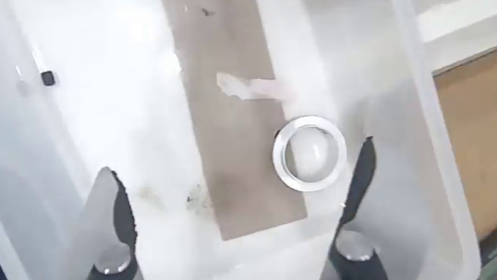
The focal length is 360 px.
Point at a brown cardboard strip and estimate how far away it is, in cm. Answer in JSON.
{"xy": [214, 37], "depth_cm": 23.1}
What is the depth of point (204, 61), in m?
0.232
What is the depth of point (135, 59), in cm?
22.8
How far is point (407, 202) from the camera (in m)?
0.093
